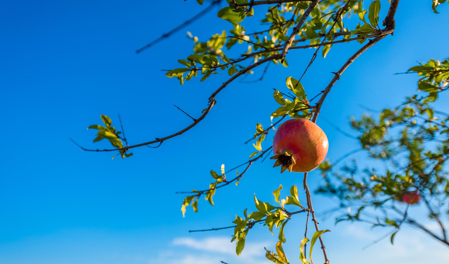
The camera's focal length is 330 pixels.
In the real world, how wide is the ripe red pomegranate located at (299, 146)?
A) 0.17 m
B) 0.08 m
B)
Which of the two, the curved branch located at (248, 224) or the green leaf located at (230, 15), is further from the camera?
A) the curved branch
B) the green leaf
A)
The green leaf located at (230, 15) — how long is it?
A) 0.02 m
B) 0.07 m
C) 0.01 m
D) 0.04 m
D)
will need to grip the green leaf located at (230, 15), how wide is it
A) 0.04 m
B) 0.02 m
B)
How far from the camera would you say the ripe red pomegranate located at (299, 146) is?
A) 0.22 m
B) 0.48 m
C) 0.14 m
D) 0.32 m
B)
If you measured straight from the green leaf located at (230, 15) to the curved branch located at (248, 224) with a ruler, what would you get?
A) 0.13 m
B) 0.25 m
C) 0.35 m
D) 0.18 m
C)
